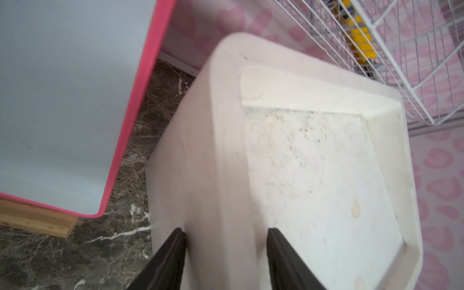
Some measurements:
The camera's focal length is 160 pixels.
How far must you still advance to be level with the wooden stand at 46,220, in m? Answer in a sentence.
The forward offset of the wooden stand at 46,220 from the gripper's fingertips along the approach axis is 0.063 metres.

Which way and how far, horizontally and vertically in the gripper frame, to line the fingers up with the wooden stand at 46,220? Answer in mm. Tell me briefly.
Shift 201 millimetres to the left and 63 millimetres down.

